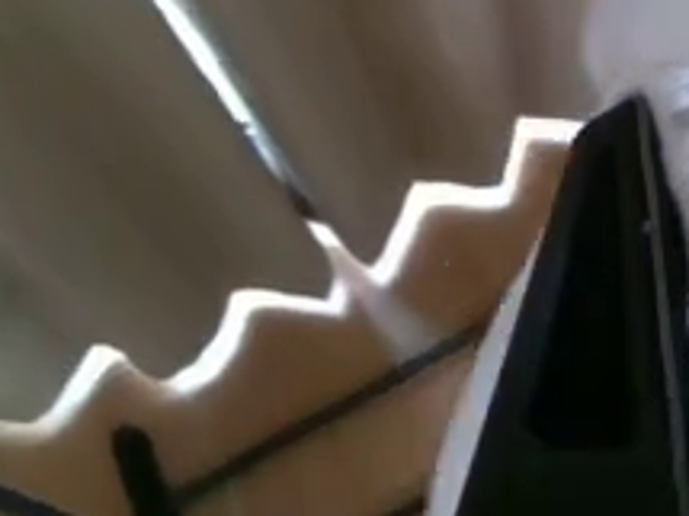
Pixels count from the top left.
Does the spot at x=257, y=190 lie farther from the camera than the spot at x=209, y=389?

nope

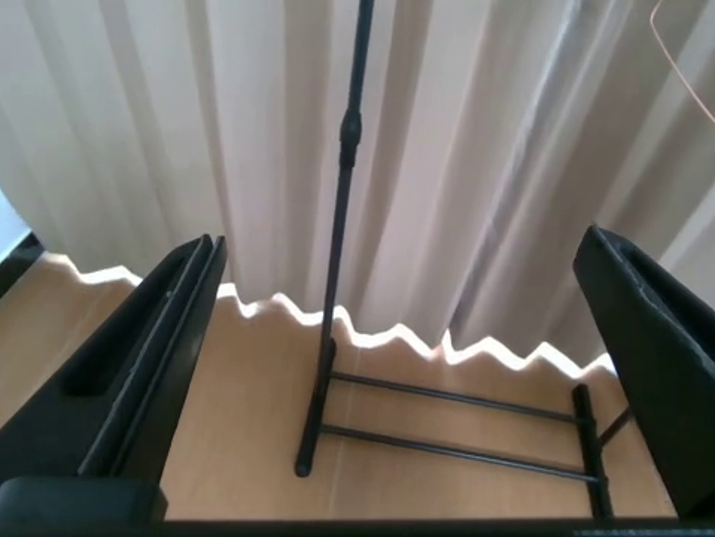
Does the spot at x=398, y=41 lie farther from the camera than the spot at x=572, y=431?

nope

